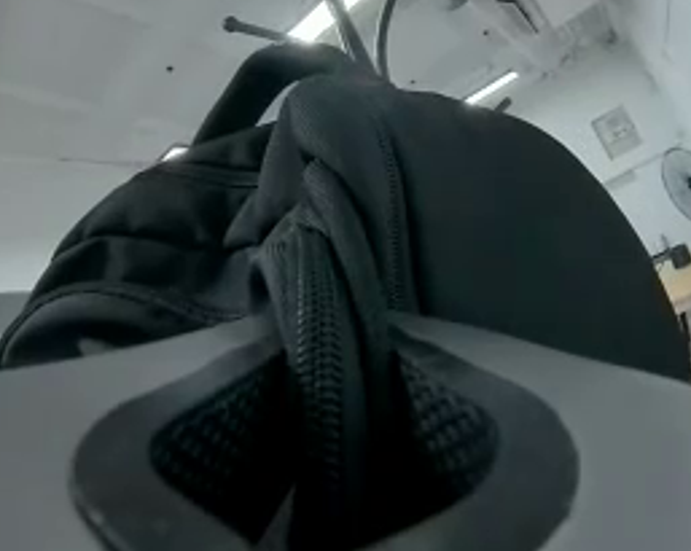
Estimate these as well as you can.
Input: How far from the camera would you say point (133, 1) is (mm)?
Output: 2145 millimetres
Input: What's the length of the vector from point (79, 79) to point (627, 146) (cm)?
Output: 530.2 centimetres
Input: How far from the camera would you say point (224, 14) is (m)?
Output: 2.489 metres
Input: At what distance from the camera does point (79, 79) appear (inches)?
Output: 109.3 inches
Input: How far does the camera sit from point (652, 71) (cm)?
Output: 297.7 centimetres
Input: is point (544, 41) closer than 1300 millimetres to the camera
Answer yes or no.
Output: No
